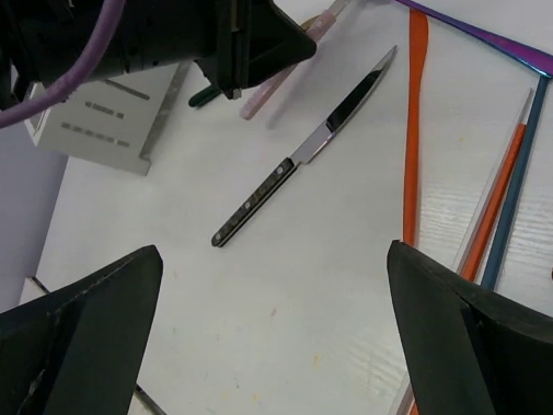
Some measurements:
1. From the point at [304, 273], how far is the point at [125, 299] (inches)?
8.8
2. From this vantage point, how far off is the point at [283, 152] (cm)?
37.4
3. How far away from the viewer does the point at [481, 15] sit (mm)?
266
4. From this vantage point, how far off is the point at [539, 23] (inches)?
9.4
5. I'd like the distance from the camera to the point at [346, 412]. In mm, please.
281
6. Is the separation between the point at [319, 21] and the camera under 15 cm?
no
